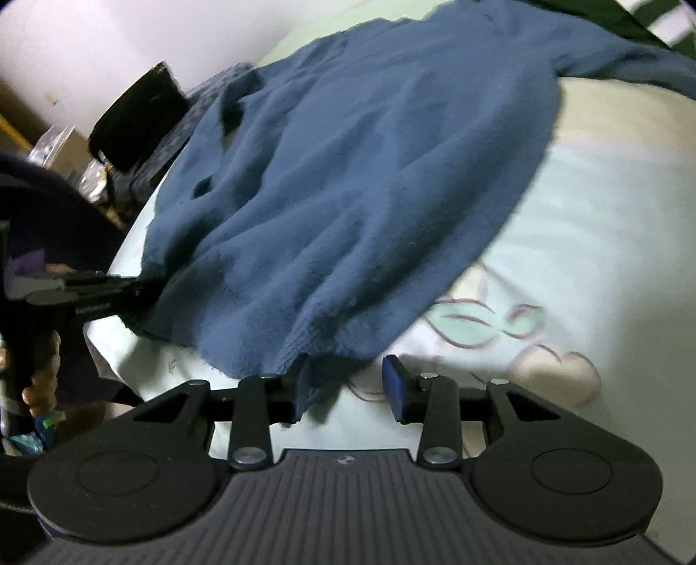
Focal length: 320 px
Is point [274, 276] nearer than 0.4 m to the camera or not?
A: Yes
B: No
A
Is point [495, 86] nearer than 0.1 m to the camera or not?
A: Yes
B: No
B
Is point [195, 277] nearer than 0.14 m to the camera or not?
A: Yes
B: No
B
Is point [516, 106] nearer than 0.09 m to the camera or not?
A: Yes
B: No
B
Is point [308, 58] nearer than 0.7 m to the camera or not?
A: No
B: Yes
B
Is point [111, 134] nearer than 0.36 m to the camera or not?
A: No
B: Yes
A
